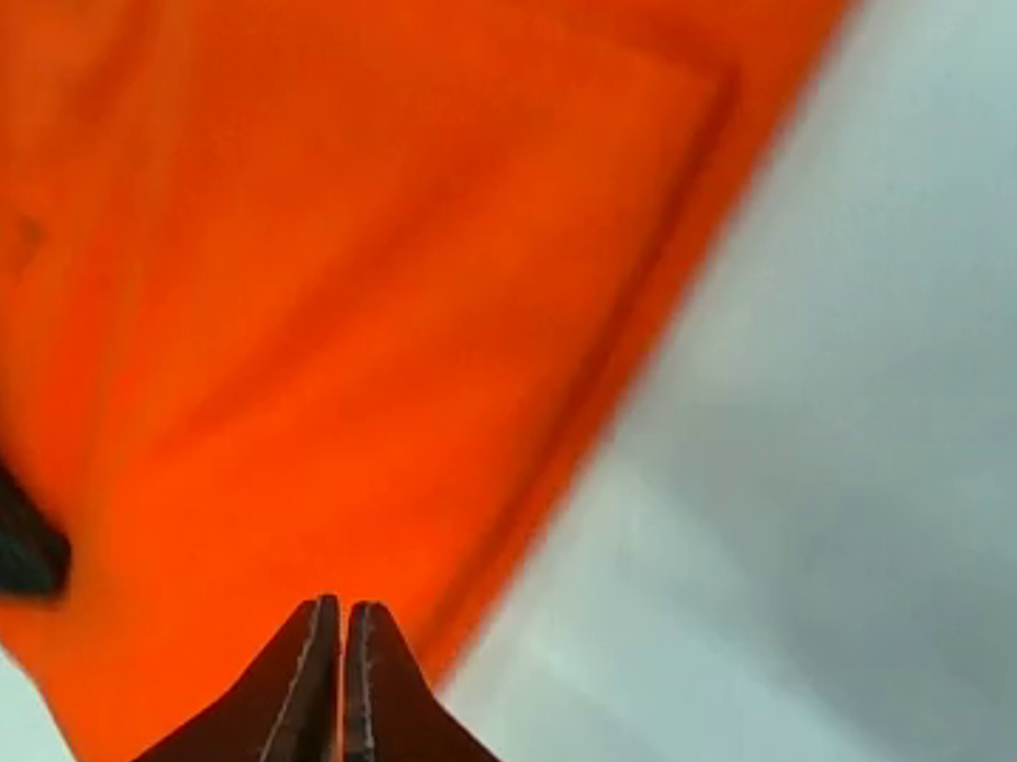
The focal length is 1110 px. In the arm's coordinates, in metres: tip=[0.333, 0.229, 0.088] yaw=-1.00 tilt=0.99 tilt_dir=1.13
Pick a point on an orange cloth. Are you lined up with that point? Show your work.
Orange cloth: pixel (352, 120)
Where the gripper would land if lowered vertically: (602, 565)
Error right in the image ≈ -0.049 m
Error up in the image ≈ 0.085 m
Image right, in the arm's axes = (cos(yaw), sin(yaw)) = (cos(-1.00), sin(-1.00)) = (0.540, -0.841)
Image up, in the arm's axes = (-sin(yaw), cos(yaw)) = (0.841, 0.540)
Move = error right · image right + error up · image up = -0.049 · (0.540, -0.841) + 0.085 · (0.841, 0.540) = (0.045, 0.087) m
Goal = tip + move = (0.333, 0.229) + (0.045, 0.087) = (0.378, 0.316) m
Distance to move = √(0.045² + 0.087²) = 0.098 m
Lined up (within 0.02 m)? 0.098 ≥ 0.02, so no
